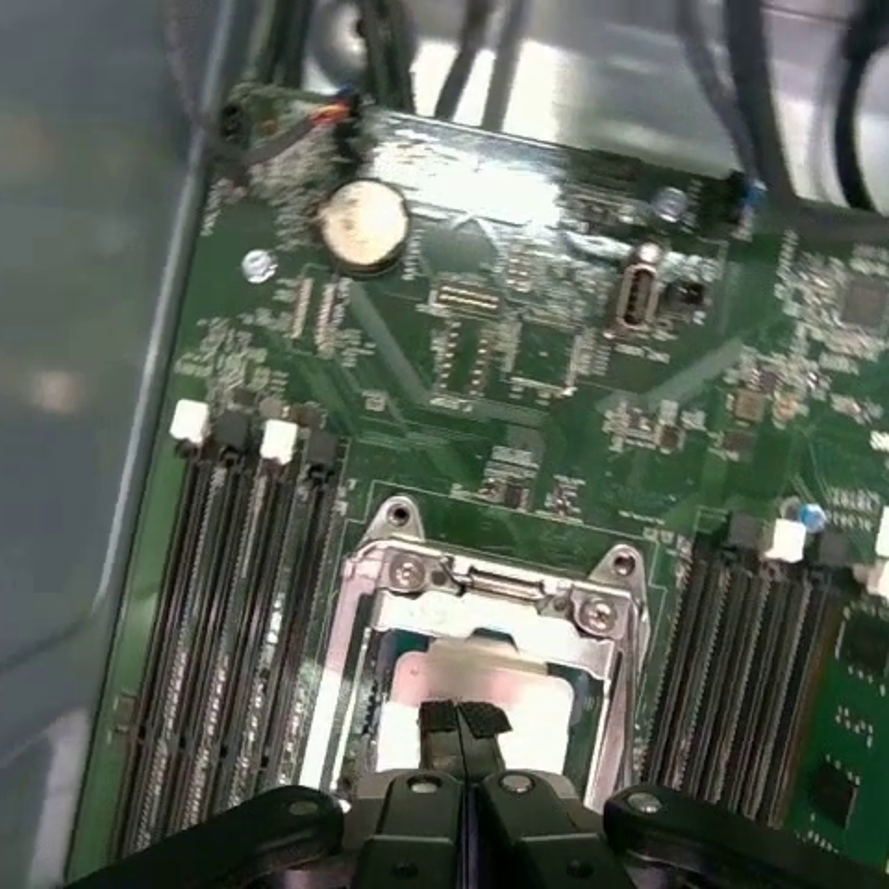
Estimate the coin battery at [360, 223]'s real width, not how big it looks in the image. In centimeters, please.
Something like 2.2 cm.
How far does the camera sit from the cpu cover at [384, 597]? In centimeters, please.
It's about 17.5 cm away.
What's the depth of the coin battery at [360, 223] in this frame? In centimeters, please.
Its depth is about 17.3 cm.
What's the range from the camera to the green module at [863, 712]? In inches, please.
Approximately 6.2 in.
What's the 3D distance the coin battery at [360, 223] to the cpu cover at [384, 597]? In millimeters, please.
Roughly 88 mm.
